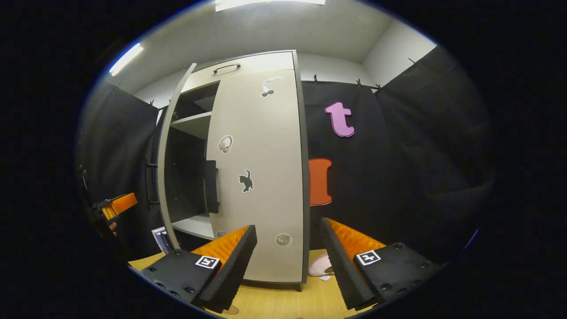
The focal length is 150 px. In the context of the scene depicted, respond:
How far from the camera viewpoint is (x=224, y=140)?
332mm

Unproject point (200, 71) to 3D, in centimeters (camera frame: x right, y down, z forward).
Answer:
(-37.1, -46.0, 42.6)

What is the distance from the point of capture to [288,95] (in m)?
0.34

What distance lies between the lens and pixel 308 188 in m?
0.32

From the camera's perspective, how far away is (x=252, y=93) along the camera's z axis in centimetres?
34.5

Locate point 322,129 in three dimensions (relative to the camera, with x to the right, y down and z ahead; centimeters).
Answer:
(22.4, -22.3, 78.5)

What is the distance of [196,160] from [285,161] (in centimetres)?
53.6

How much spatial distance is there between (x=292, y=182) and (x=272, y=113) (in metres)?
0.20

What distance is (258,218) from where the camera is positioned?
0.31 metres

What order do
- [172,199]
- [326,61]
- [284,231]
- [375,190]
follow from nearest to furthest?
[284,231] → [172,199] → [375,190] → [326,61]

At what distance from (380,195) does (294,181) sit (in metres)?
0.75

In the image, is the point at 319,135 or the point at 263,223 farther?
the point at 319,135

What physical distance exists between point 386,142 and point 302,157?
2.587 ft

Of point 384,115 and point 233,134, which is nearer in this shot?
point 233,134

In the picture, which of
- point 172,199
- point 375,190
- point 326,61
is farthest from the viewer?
point 326,61

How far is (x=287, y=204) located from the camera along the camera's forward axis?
310mm

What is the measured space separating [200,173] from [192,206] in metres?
0.20

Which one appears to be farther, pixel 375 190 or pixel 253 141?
pixel 375 190

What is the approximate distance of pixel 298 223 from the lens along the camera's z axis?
305 mm

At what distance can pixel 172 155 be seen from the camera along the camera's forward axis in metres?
0.44

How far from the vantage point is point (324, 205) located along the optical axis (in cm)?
75.7

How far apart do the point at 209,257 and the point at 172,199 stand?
54.1 cm

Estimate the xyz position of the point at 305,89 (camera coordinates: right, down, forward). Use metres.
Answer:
(0.144, -0.561, 0.829)
